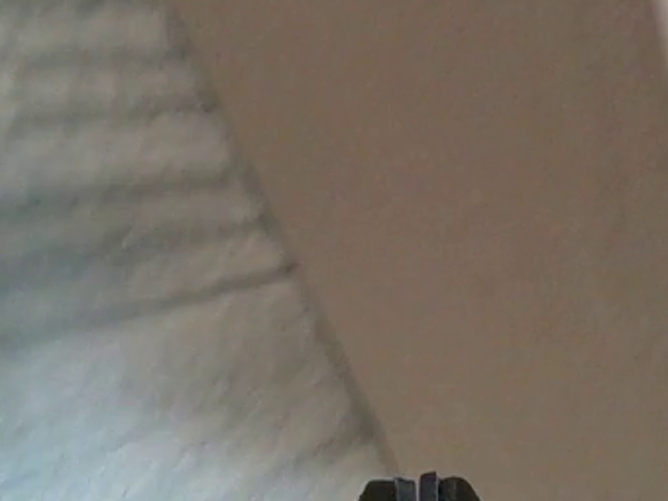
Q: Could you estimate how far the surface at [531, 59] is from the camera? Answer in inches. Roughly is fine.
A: Approximately 3 in.
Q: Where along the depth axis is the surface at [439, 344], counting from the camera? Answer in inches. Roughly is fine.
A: Approximately 5 in.
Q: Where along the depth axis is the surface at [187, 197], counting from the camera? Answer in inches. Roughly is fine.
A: Approximately 6 in.
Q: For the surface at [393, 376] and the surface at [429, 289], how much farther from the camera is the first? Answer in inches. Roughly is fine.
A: Approximately 1 in.
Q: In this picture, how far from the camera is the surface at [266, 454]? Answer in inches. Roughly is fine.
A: Approximately 6 in.
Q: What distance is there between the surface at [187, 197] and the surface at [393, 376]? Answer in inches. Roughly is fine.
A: Approximately 2 in.
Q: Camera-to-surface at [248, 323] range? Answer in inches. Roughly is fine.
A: Approximately 6 in.
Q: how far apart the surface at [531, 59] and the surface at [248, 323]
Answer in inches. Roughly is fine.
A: Approximately 3 in.
